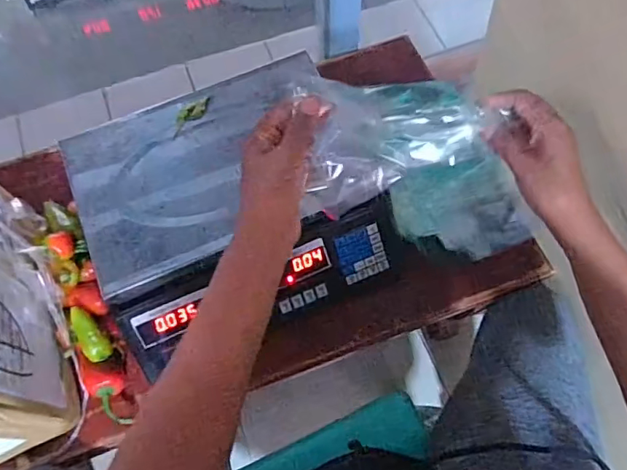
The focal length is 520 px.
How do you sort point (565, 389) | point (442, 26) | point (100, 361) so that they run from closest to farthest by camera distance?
1. point (565, 389)
2. point (100, 361)
3. point (442, 26)

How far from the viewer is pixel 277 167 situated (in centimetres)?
41.1

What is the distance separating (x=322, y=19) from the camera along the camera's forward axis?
30.72 inches

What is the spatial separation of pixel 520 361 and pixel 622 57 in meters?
0.329

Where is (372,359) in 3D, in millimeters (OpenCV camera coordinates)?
(117, 247, 1020)

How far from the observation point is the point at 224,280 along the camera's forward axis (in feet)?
1.235

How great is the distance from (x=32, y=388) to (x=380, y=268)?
1.351 ft

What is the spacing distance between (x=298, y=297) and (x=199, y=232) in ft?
0.473

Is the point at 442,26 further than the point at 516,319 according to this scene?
Yes

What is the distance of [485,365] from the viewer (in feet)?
1.940

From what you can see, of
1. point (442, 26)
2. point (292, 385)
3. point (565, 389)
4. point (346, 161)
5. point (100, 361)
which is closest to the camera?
point (346, 161)

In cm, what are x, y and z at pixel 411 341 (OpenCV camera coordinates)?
(19.5, 21.3, 103.1)

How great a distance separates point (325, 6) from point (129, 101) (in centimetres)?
65.9

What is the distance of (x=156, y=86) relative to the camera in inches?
49.00

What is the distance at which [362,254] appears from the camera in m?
0.634

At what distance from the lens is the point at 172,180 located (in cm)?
61.3

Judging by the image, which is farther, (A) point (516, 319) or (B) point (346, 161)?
(A) point (516, 319)

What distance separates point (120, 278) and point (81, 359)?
12.5 cm

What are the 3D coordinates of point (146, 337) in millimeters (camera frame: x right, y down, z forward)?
(-195, 120, 599)

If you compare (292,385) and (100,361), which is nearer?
(100,361)

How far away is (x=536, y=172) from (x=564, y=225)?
0.051m

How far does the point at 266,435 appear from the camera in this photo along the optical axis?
100.3cm

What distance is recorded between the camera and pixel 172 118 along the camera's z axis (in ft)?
2.129
